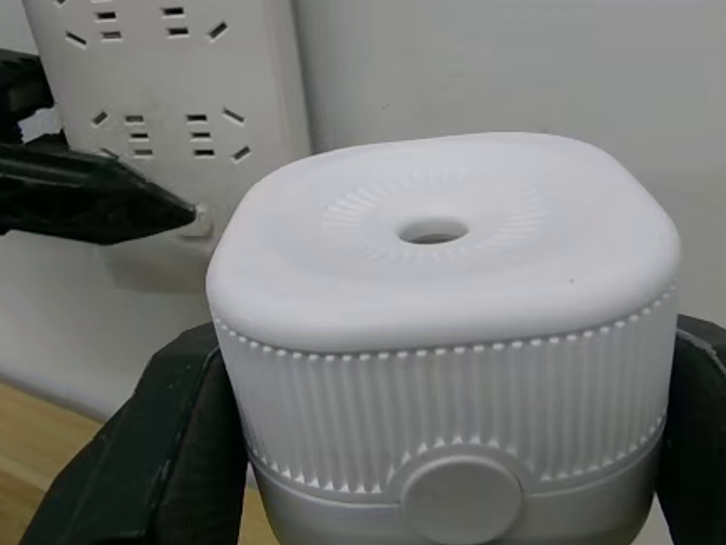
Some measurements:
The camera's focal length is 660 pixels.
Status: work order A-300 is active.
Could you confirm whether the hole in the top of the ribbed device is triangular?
No, the hole is round.

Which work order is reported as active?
A-300

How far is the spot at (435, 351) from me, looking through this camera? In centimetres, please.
6 cm

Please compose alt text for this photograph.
A white ribbed device with a hole in its top is held in front of a multi-socket power strip.

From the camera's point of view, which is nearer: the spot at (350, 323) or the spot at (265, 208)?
the spot at (350, 323)

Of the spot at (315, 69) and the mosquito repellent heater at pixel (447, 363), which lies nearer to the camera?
the mosquito repellent heater at pixel (447, 363)

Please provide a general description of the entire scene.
A white, rounded-square device with a ribbed side and a hole in its top is positioned between dark gripper fingers. Behind it, a pale power strip with several sockets stands against a light wall, and a black object with a pointed end extends from the left. A wood-toned surface is visible at the lower left.

